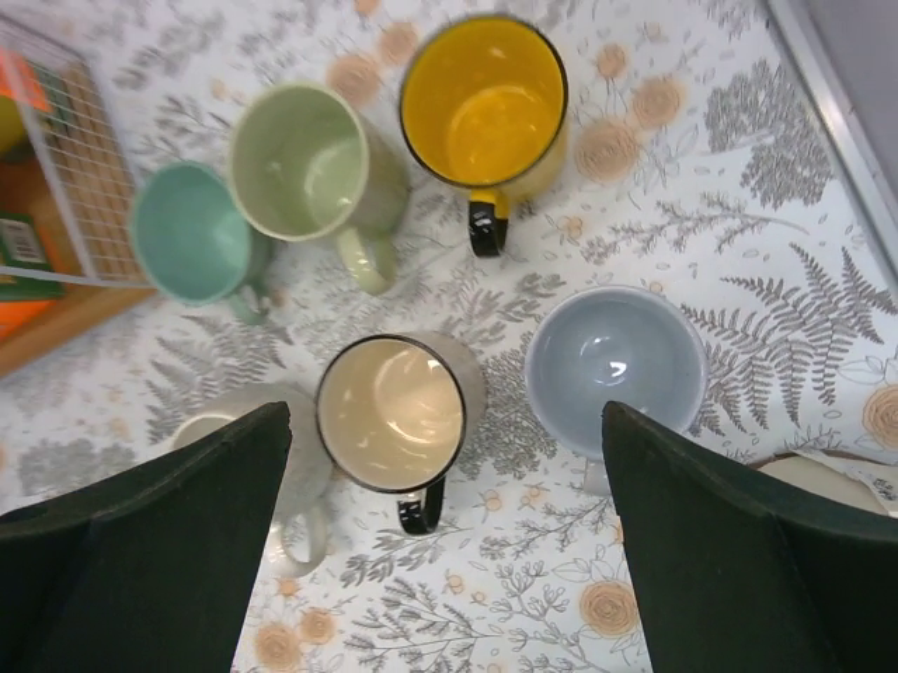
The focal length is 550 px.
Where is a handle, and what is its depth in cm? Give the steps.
Position in the image: (375, 276)
Edge pixels: (350, 228), (389, 286)
Size in pixels = sqrt((389 - 350)^2 + (286 - 228)^2) = 70 px
True size: about 3.9 cm
Distance from the camera = focal length * true size / size in pixels = 550 * 3.9 / 70 = 30.6 cm
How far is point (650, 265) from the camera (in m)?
0.35
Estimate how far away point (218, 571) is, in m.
0.10
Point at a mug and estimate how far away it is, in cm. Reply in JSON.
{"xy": [484, 87], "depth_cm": 34.4}
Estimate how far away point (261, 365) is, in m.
0.42
